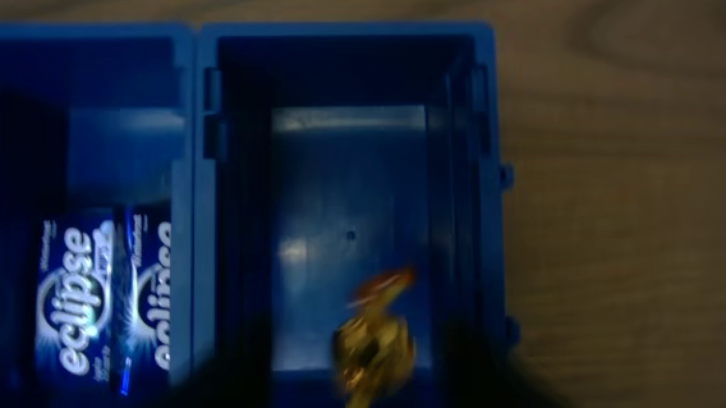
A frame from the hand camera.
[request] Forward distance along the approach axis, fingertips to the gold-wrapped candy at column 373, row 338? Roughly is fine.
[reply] approximately 2 inches
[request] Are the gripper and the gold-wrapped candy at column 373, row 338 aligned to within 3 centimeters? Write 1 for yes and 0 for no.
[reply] 0
